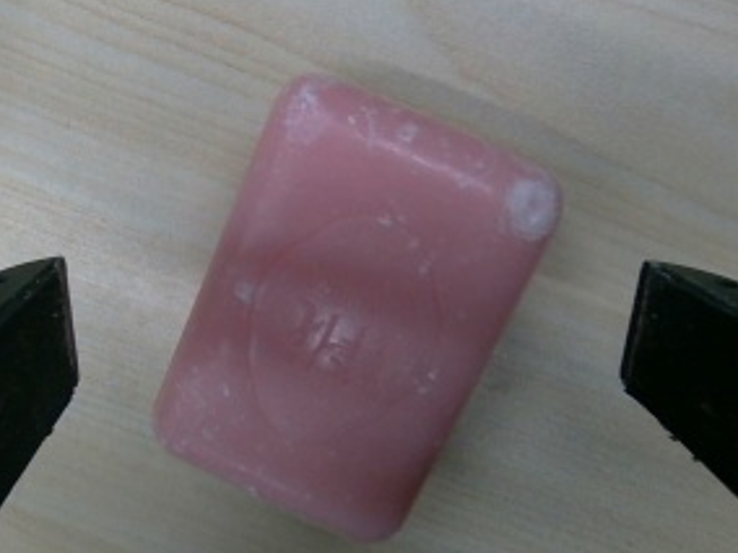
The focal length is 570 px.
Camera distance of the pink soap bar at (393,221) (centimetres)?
roughly 9 cm

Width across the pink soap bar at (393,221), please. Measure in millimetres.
roughly 51 mm

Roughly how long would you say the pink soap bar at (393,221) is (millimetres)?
roughly 74 mm

